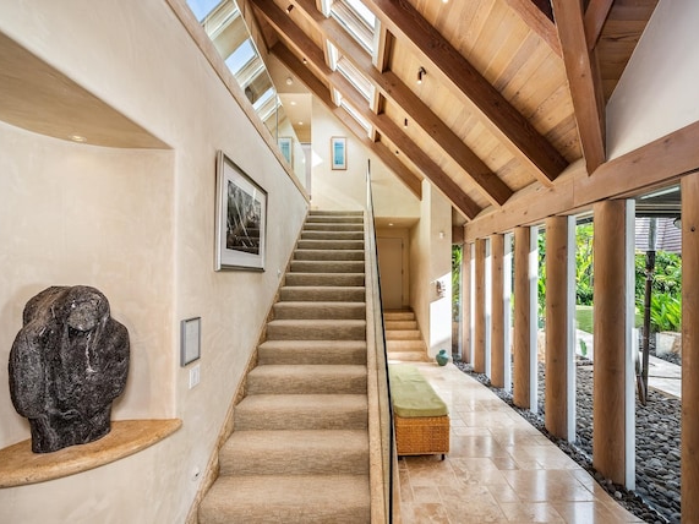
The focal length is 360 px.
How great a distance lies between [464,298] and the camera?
23.2 feet

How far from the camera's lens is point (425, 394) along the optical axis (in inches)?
143

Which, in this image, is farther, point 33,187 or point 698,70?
point 698,70

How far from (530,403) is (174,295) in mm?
4461

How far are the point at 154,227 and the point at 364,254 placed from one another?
144 inches

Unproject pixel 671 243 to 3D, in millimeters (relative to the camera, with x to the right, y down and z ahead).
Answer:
(3355, -198, 3600)

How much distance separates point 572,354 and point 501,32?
3184mm

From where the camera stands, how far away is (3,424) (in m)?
1.54

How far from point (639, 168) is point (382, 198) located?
550 cm

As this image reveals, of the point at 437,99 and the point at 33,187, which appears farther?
the point at 437,99

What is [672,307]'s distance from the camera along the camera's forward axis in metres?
4.58

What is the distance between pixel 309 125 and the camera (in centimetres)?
953

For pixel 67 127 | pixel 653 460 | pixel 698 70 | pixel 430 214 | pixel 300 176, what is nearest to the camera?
pixel 67 127

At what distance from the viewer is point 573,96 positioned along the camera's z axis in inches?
103

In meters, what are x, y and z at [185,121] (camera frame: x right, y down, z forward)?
(-0.92, -0.79, 2.03)

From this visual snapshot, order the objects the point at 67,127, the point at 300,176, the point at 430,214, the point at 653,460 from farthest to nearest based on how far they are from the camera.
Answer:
the point at 430,214 > the point at 300,176 > the point at 653,460 > the point at 67,127

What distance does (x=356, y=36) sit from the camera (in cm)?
495

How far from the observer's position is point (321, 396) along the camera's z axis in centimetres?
296

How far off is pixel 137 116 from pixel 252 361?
2203 mm

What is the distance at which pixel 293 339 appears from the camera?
3.63 m

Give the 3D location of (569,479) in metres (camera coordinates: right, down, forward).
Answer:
(1.87, 1.84, 2.96)

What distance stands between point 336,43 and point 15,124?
4.29 meters

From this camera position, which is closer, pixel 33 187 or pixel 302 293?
pixel 33 187
